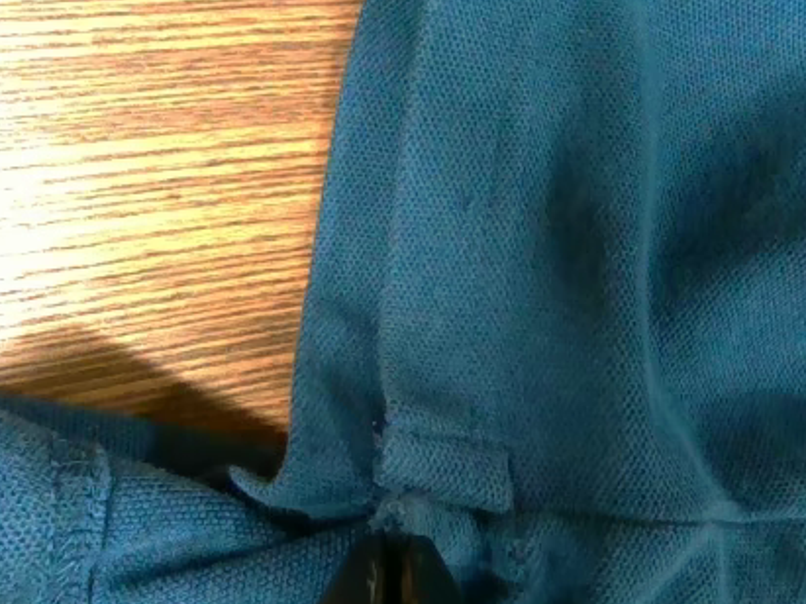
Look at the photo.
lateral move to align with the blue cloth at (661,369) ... 0.053 metres right
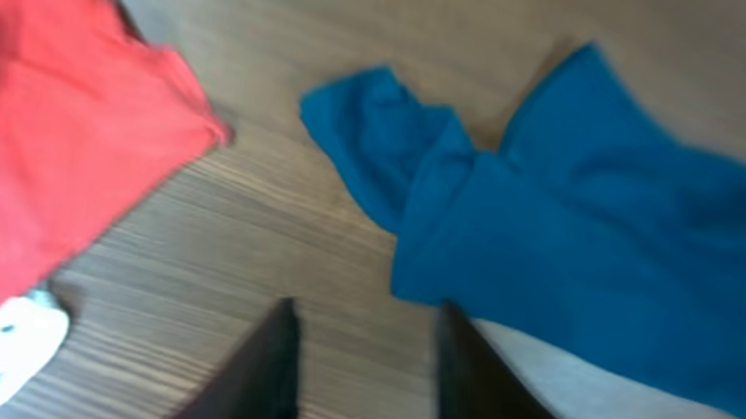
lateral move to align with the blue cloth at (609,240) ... 0.188 metres right
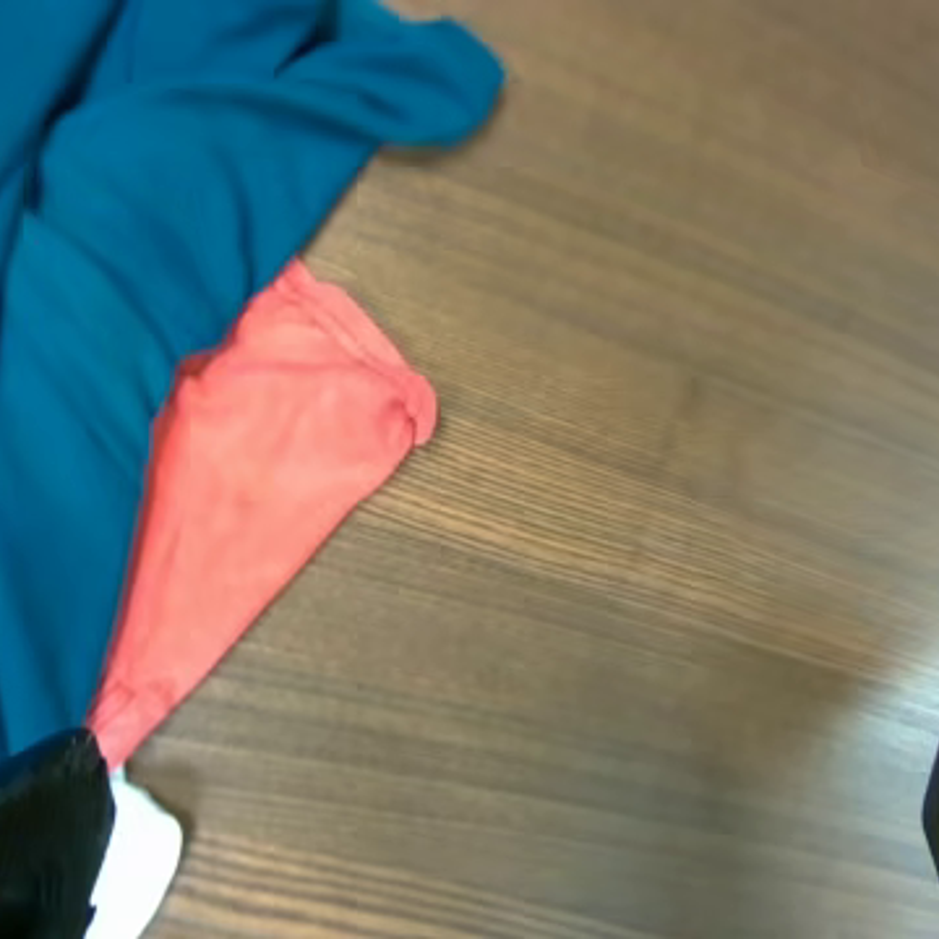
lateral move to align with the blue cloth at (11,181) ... 0.150 metres left
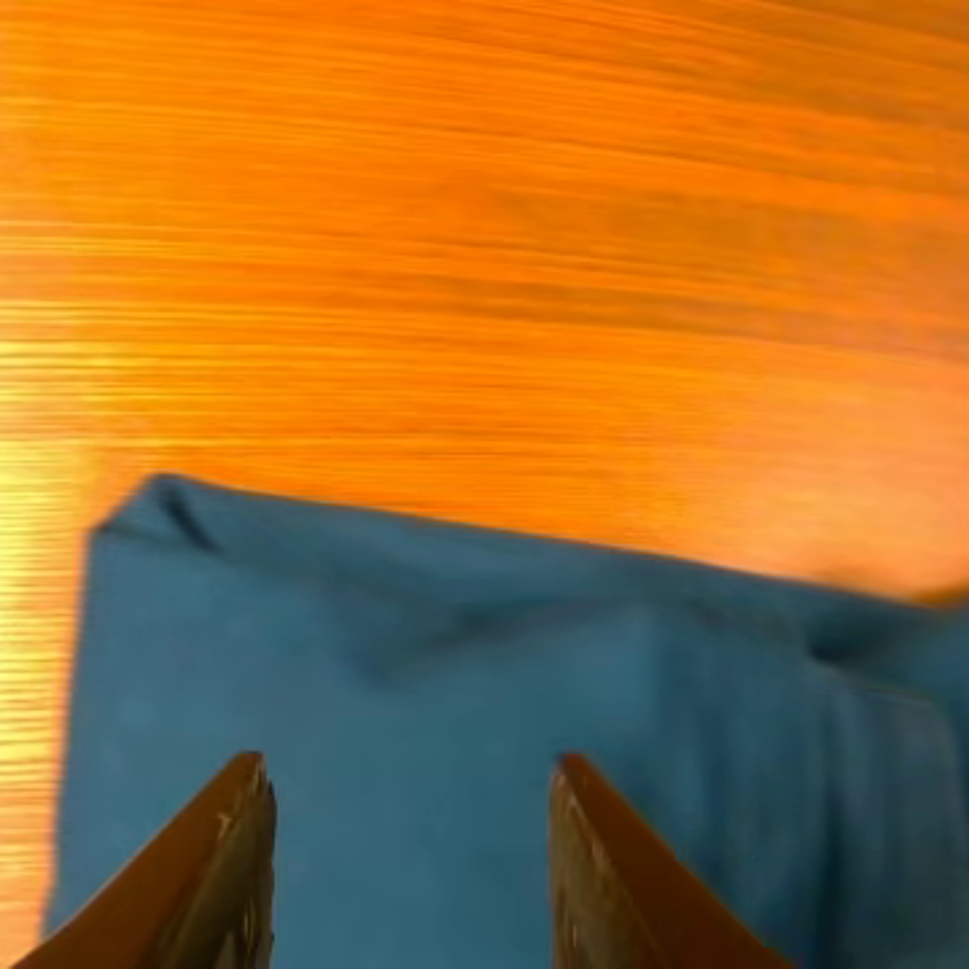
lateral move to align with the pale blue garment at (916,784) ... 0.134 metres right
